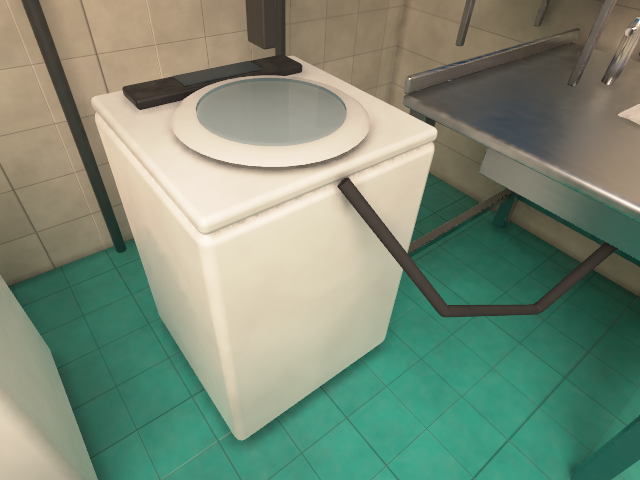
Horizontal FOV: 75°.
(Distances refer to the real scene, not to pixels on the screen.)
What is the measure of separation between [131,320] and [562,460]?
1.527 metres

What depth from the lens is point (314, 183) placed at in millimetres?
797

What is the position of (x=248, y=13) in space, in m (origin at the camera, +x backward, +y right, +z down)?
(-1.272, -0.218, -0.691)

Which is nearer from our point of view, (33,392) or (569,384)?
(33,392)

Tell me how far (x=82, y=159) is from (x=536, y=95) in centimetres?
148.2

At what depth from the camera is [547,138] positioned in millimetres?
986

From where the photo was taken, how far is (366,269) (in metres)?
1.117

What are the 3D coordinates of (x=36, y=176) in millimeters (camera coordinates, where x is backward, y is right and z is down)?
(-1507, -1024, -229)

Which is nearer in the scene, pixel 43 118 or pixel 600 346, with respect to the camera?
pixel 43 118

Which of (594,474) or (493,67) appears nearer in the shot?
(594,474)

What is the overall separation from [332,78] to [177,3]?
29.09 inches

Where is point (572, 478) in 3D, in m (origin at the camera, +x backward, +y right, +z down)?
(-1.221, 0.739, 0.698)

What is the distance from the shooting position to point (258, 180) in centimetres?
77.3

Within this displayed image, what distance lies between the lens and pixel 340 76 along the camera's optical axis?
7.068 ft

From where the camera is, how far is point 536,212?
6.635 ft

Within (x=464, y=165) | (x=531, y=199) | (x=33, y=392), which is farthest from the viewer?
(x=464, y=165)

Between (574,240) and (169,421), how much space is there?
1.848 m

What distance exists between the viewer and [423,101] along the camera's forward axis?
1.110 metres

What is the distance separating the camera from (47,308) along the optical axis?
1.596 metres

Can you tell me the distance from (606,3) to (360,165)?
0.803m

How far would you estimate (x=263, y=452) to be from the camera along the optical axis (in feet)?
4.088

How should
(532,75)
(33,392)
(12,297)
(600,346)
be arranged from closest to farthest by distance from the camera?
1. (33,392)
2. (12,297)
3. (532,75)
4. (600,346)

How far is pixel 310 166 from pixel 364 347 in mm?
814
